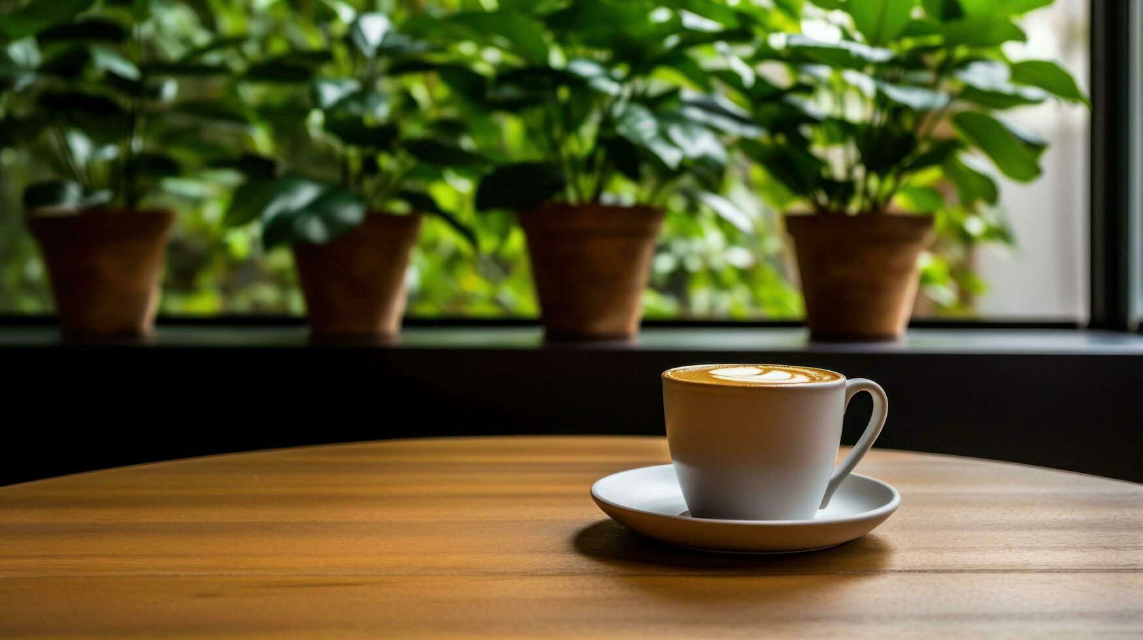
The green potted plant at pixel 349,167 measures 26 centimetres across.
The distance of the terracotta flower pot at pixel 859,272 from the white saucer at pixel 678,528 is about 90 centimetres.
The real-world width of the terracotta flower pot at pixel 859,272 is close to 14 centimetres.
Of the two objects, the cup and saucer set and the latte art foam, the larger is the cup and saucer set.
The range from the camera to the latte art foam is 73 centimetres.
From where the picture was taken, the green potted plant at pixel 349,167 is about 167 centimetres away.
